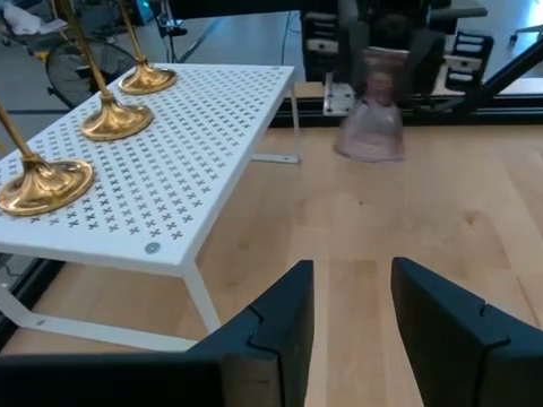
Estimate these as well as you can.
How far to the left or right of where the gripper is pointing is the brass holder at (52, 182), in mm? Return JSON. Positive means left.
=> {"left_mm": 207}
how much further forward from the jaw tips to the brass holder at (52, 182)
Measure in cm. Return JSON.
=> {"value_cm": 16.4}
